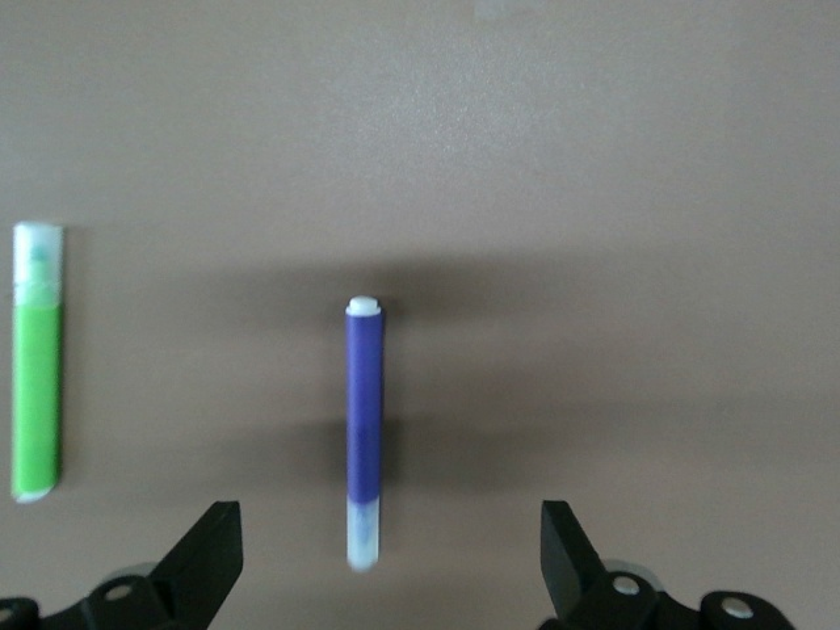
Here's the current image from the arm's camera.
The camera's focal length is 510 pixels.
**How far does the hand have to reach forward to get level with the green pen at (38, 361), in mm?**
66

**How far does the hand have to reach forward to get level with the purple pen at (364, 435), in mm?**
68

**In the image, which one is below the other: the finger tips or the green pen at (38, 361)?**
the finger tips

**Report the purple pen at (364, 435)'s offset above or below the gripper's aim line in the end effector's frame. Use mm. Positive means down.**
-4

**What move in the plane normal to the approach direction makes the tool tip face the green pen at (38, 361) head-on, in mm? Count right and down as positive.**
-164, -38

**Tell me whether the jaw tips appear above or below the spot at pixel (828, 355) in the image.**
below

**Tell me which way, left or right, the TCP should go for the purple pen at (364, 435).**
left

